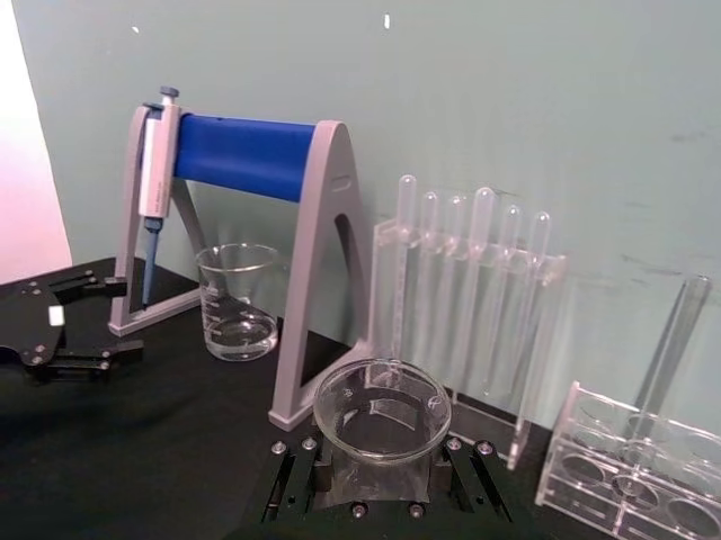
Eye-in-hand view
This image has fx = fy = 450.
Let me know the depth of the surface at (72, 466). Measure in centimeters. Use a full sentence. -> The surface at (72, 466) is at a depth of 36.2 cm.
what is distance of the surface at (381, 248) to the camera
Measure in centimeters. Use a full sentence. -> The surface at (381, 248) appears at a camera distance of 39.6 cm.
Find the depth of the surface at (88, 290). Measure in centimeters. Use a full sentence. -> From where the picture was taken, the surface at (88, 290) is about 37.3 cm away.
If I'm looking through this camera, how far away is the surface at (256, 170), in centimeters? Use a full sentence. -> Seen from the camera, the surface at (256, 170) lies at a depth of 41.4 cm.
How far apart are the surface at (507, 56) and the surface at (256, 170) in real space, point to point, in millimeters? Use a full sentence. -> As the crow flies, the surface at (507, 56) to the surface at (256, 170) is 236 mm.
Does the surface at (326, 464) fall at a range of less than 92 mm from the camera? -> Nope.
